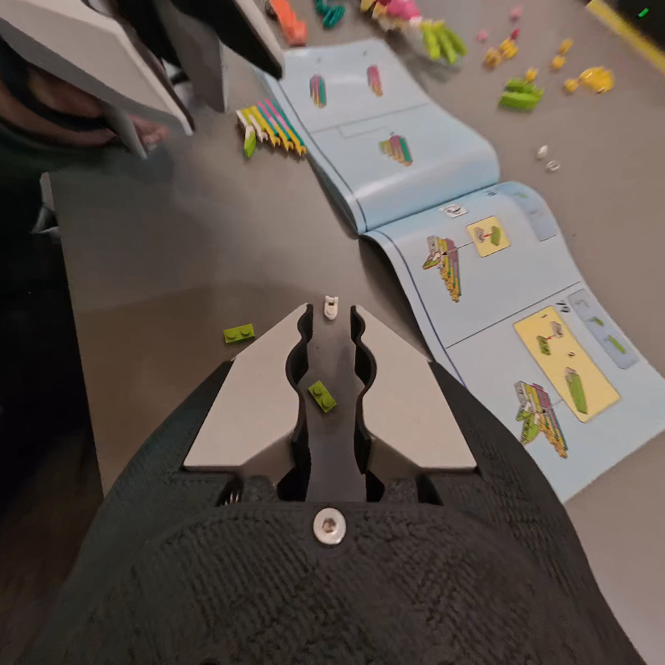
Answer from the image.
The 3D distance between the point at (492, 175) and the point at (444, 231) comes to 3.2 inches.
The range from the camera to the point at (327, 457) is 5.7 inches.
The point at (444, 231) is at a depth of 7.0 inches.
